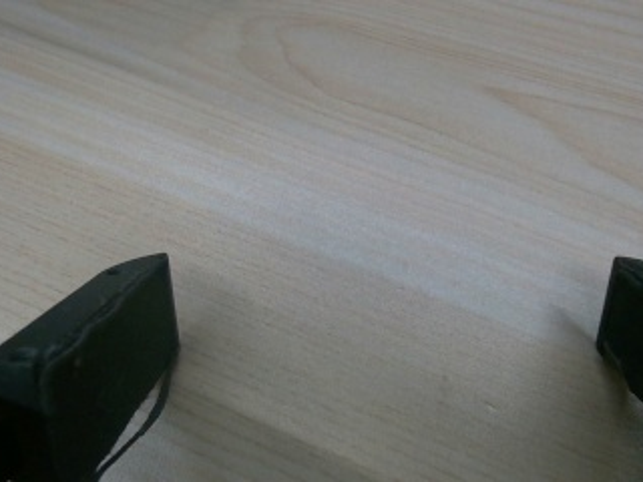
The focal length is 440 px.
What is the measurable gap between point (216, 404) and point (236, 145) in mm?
69

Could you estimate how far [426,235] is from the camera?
0.357 ft

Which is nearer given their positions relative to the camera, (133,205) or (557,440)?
(557,440)

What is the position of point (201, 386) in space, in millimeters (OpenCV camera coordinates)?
(-26, 31, 96)

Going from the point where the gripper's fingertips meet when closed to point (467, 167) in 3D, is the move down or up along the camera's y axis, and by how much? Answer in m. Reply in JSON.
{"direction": "up", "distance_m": 0.027}

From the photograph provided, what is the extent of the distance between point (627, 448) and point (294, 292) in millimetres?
77

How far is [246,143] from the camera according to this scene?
0.411 ft

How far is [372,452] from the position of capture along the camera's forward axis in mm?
88

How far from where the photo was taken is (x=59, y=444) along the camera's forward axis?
0.180 feet

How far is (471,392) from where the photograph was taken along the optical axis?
91 mm

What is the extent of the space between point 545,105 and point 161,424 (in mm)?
132

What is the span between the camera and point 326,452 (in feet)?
0.29

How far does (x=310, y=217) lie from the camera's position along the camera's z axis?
0.11 metres

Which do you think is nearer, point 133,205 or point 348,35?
point 133,205

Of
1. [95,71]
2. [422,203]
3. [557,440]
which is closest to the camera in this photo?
[557,440]

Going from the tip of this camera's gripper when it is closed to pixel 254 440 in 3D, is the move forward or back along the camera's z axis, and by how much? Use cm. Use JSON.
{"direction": "back", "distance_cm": 2.2}

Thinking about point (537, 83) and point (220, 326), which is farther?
point (537, 83)

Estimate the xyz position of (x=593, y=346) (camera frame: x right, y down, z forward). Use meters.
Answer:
(0.061, 0.024, 0.094)

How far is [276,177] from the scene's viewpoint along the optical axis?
11.9 centimetres

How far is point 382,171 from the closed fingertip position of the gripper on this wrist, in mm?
26

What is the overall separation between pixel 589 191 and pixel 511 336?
0.05 meters

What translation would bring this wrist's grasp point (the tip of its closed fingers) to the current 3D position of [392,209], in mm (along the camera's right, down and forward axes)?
(3, -15, 1)

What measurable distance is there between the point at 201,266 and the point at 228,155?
3.4cm

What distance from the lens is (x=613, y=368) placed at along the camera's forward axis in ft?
0.30

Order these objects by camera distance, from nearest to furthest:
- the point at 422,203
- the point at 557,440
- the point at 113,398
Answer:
the point at 113,398, the point at 557,440, the point at 422,203

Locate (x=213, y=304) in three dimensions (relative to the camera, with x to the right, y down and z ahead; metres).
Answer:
(-0.025, 0.015, 0.104)

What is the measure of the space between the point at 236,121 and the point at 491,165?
74 mm
